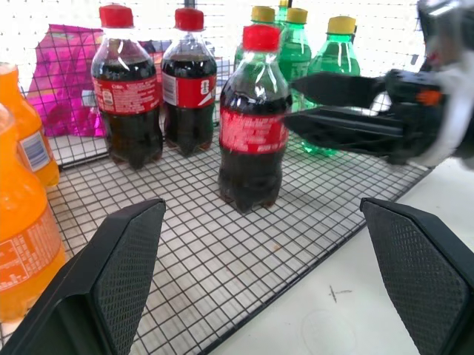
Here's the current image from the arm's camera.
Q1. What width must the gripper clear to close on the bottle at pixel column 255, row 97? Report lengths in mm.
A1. 48 mm.

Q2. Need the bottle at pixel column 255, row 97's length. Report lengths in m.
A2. 0.145 m.

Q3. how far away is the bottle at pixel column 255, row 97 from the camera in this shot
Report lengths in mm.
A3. 219 mm.

